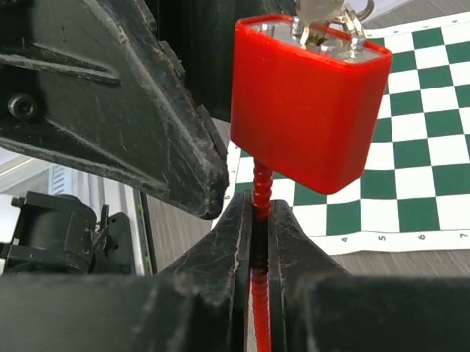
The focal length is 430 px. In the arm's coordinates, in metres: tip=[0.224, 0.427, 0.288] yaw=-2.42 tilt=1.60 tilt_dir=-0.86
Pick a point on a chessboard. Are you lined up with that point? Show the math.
Chessboard: pixel (447, 193)
Spot straight below the gripper: (260, 206)
Offset right in the picture ≈ 0.106 m
Offset up in the picture ≈ 0.167 m
Picture right, in the arm's axes = (cos(yaw), sin(yaw)) = (cos(-2.42), sin(-2.42)) = (-0.751, -0.661)
Picture up, in the arm's axes = (-sin(yaw), cos(yaw)) = (0.661, -0.751)
Move = offset right × picture right + offset up × picture up = 0.106 × (-0.751, -0.661) + 0.167 × (0.661, -0.751) = (0.031, -0.195) m
Goal = tip + move = (0.224, 0.427) + (0.031, -0.195) = (0.255, 0.232) m
Distance to move = √(0.031² + (-0.195)²) = 0.197 m
Lined up (within 0.02 m)? 0.197 ≥ 0.02, so no
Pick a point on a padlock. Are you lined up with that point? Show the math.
Padlock: pixel (306, 86)
Spot straight below the gripper: (260, 206)
Offset right in the picture ≈ 0.030 m
Offset up in the picture ≈ -0.021 m (as if seen from straight overhead; perspective puts the point's pixel above the landing spot)
Picture right, in the arm's axes = (cos(yaw), sin(yaw)) = (cos(-2.42), sin(-2.42)) = (-0.751, -0.661)
Picture up, in the arm's axes = (-sin(yaw), cos(yaw)) = (0.661, -0.751)
Move = offset right × picture right + offset up × picture up = 0.030 × (-0.751, -0.661) + (-0.021) × (0.661, -0.751) = (-0.036, -0.004) m
Goal = tip + move = (0.224, 0.427) + (-0.036, -0.004) = (0.188, 0.423) m
Distance to move = √((-0.036)² + (-0.004)²) = 0.036 m
Lined up (within 0.02 m)? 0.036 ≥ 0.02, so no
